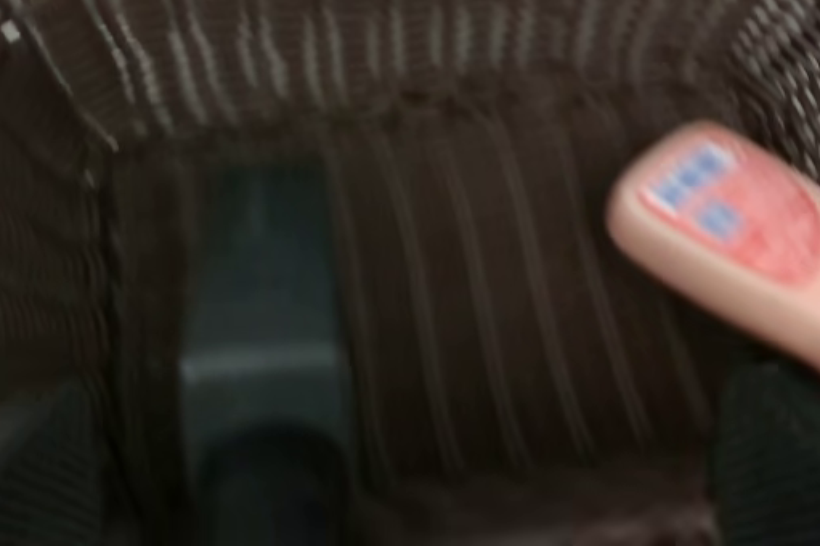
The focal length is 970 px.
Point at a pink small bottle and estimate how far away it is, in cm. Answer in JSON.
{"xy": [722, 220], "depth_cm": 29.0}
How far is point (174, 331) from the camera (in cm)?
30.9
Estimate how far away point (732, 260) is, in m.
0.284
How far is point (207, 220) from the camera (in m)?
0.253
